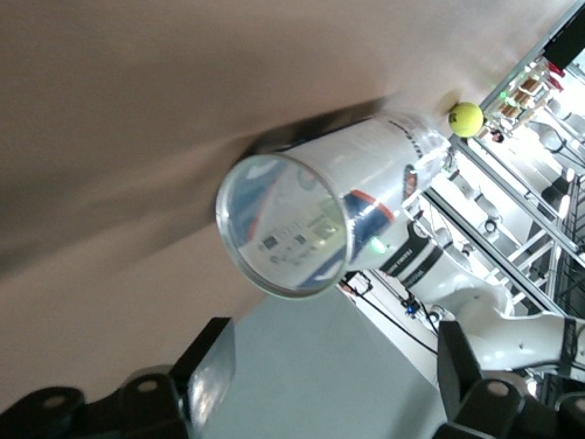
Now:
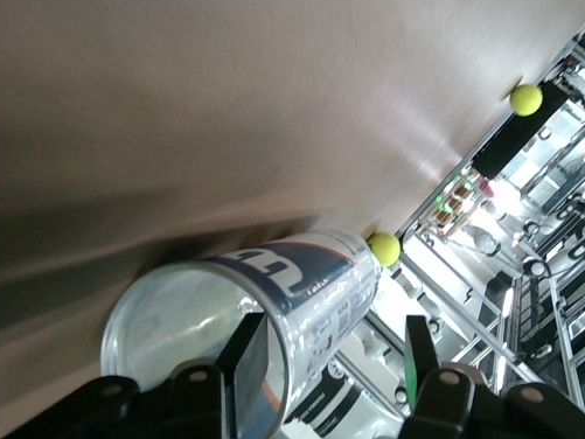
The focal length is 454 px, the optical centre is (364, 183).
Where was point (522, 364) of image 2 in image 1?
[584, 254]
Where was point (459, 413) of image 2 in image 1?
on the gripper
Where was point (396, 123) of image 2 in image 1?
out of view
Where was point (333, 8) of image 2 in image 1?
out of view
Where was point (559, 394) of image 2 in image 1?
on the gripper
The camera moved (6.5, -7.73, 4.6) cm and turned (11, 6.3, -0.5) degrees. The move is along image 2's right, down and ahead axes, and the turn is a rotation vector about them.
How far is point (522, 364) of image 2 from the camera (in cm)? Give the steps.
Match in image 1: (584, 254)
Lens distortion: small
Corrected for the turn = (584, 254) rotated by (-11, -6.3, 0.5) degrees = (533, 343)
Shift in y = 343 - 364 = -21 px
Pixels from centre = 343 - 183 = 160 px
Depth = (focal length · move down - pixels from centre · move ahead) / shift = (454 · (-7.73) - 160 · 4.6) / (-21) = (-3509.42 - 736) / (-21) = -4245.42 / (-21) = 202.2 cm
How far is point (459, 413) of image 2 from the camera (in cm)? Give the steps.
Match in image 1: it moves with the camera, so can't triangulate
Depth by eye ≈ 9.8 cm
